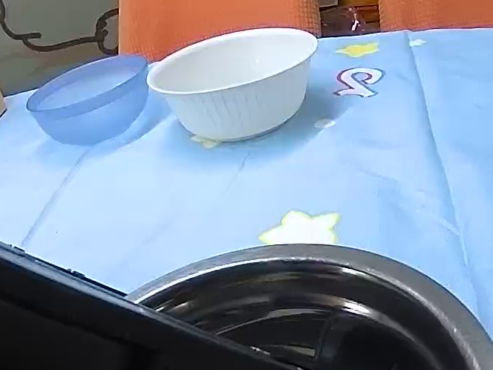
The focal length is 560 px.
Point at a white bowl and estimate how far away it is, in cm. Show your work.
Location: (213, 107)
Endpoints: (167, 102), (308, 69)
Size in the image = sqrt((308 - 167)^2 + (102 - 69)^2) = 145 px
Actual size: about 9.0 cm
Distance from the camera = focal length * actual size / size in the image = 560 * 9.0 / 145 = 34.8 cm
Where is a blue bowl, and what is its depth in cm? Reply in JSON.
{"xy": [90, 104], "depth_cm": 36.0}
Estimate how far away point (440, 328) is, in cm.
13.4
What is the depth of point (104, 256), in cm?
28.5
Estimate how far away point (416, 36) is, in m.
0.465
